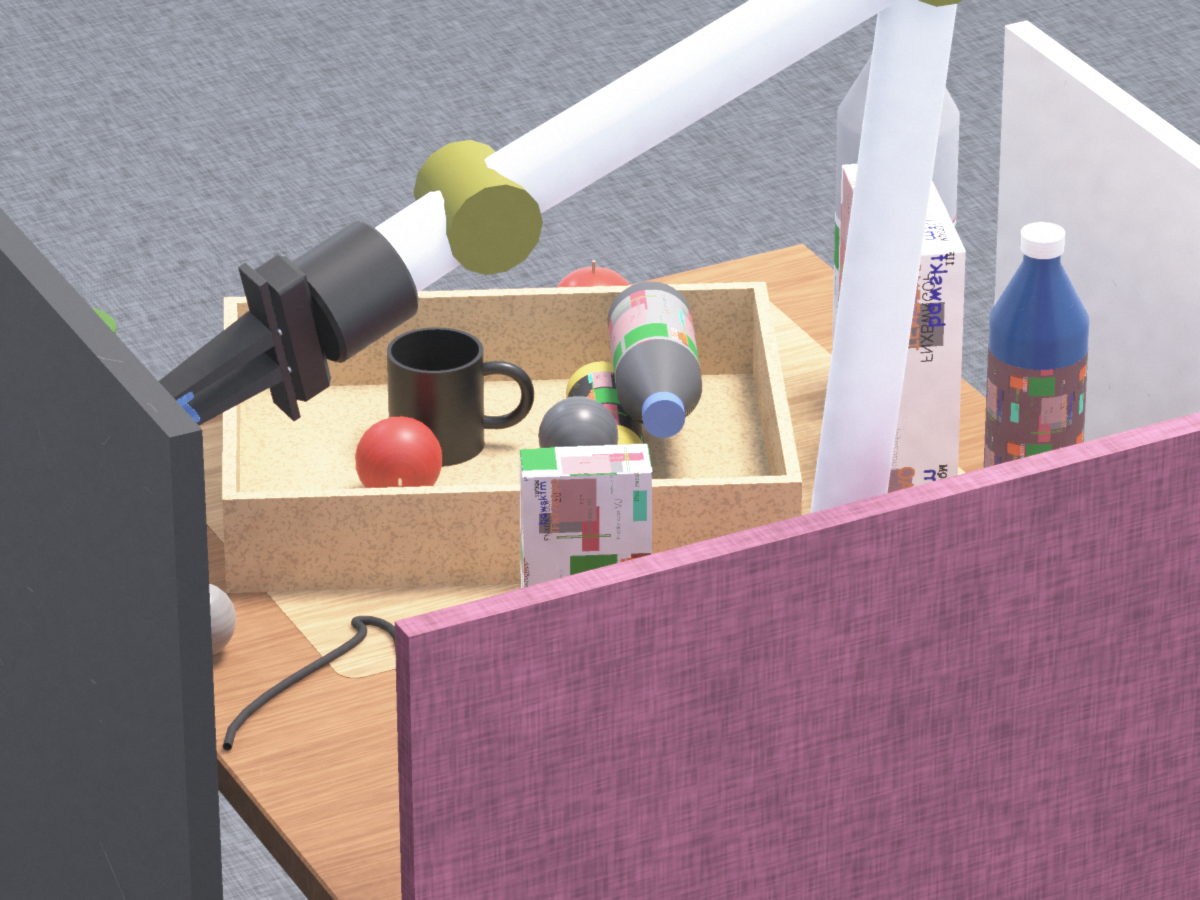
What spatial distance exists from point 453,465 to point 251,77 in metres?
2.464

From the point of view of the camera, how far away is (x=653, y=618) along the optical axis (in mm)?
3209

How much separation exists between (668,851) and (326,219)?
2714mm

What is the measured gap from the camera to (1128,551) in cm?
336.2

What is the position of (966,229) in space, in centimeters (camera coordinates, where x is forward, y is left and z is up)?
(591.5, -40.6, 24.4)

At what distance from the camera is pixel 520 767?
3.212 metres

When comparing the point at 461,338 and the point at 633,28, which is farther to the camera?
the point at 633,28

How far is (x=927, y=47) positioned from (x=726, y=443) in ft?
2.262

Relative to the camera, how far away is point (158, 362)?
5650 millimetres

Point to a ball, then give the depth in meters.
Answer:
(577,424), 3.734 meters

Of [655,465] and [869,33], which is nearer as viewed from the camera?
[655,465]

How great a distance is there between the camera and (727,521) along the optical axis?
3.703m

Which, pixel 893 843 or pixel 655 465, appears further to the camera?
pixel 655 465

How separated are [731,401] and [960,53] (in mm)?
2436

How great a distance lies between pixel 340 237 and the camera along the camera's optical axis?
3236 millimetres

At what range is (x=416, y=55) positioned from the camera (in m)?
6.315

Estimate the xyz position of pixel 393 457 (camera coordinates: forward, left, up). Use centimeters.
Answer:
(377.4, 14.6, -0.5)

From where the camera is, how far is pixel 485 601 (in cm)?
316.5
